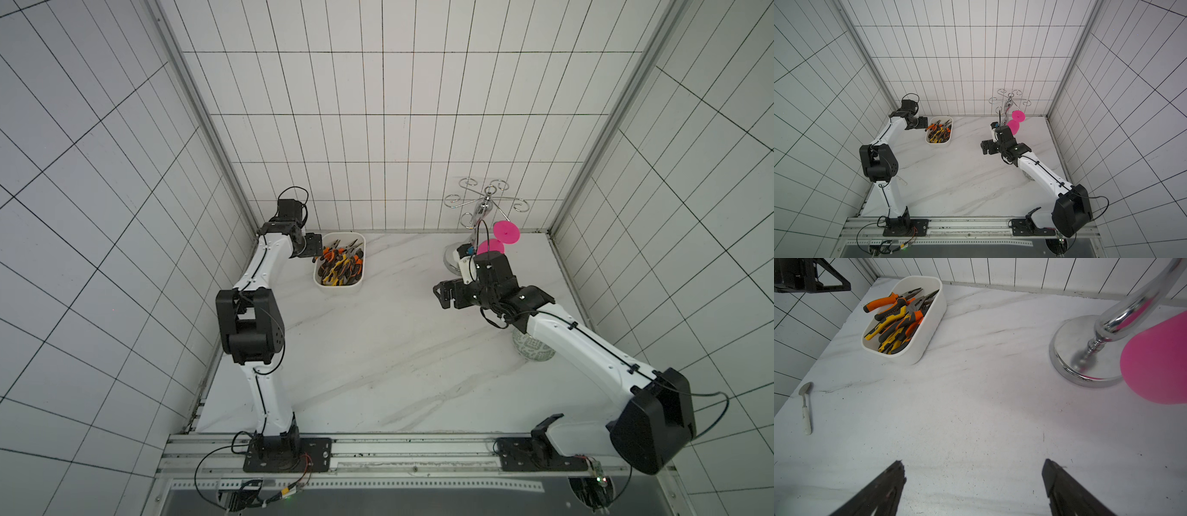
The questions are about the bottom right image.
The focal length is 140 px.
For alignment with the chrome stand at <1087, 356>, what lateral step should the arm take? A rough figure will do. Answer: About 22 centimeters to the right.
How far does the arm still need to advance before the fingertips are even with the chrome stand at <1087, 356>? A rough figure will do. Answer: About 21 centimeters, forward only.
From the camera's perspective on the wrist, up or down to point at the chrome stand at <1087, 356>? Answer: Up, in the image.
